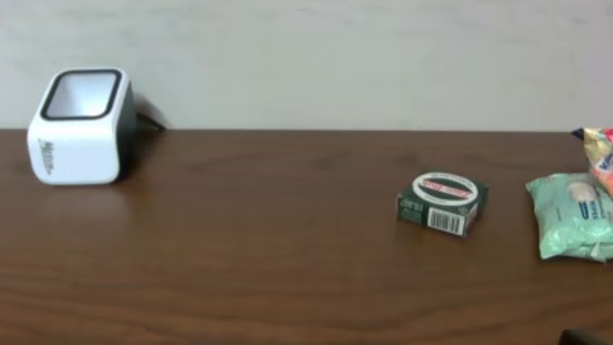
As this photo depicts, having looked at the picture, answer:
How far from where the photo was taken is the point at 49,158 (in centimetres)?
47.7

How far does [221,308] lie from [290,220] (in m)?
0.124

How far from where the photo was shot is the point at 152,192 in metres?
0.494

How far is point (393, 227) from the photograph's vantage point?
0.438 m

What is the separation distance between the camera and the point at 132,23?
57.1cm

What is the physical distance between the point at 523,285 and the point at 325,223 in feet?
0.549

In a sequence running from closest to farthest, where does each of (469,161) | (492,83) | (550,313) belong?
(550,313), (469,161), (492,83)

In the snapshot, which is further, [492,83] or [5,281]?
[492,83]

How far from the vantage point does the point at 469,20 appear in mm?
566

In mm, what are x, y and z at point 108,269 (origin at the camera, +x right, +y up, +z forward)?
(-158, -77, 386)

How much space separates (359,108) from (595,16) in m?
0.273

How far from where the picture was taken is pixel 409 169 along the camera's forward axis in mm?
537

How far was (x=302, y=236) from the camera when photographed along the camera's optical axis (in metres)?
0.426

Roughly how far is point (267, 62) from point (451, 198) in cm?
27.6

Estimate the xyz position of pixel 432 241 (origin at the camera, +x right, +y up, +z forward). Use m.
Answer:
(0.106, -0.059, 0.420)

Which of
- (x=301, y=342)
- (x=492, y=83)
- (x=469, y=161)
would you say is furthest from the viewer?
(x=492, y=83)

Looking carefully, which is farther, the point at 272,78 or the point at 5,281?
the point at 272,78

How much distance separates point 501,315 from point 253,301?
0.174 meters

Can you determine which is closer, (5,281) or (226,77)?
(5,281)

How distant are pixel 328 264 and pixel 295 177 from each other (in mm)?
148

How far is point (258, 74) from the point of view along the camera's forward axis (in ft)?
1.959

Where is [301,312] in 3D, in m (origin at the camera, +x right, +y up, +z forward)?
(-0.004, -0.098, 0.345)

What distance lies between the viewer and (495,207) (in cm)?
46.7
